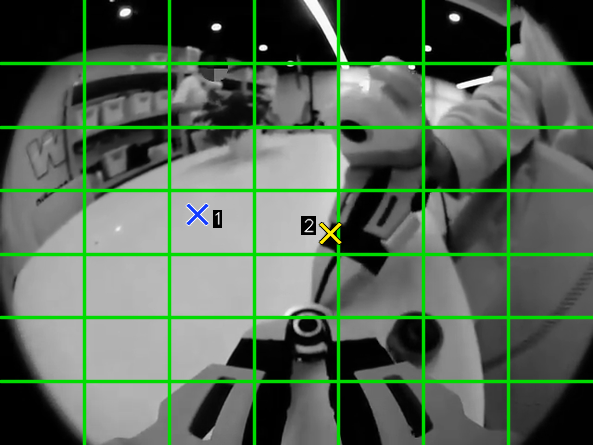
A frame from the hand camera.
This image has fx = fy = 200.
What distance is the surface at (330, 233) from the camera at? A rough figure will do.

The z-distance from the camera to the surface at (330, 233) is 17 centimetres.

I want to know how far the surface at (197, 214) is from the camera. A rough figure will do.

The surface at (197, 214) sits 31 centimetres from the camera.

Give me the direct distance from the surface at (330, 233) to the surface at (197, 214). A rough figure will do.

The surface at (330, 233) and the surface at (197, 214) are 26 centimetres apart.

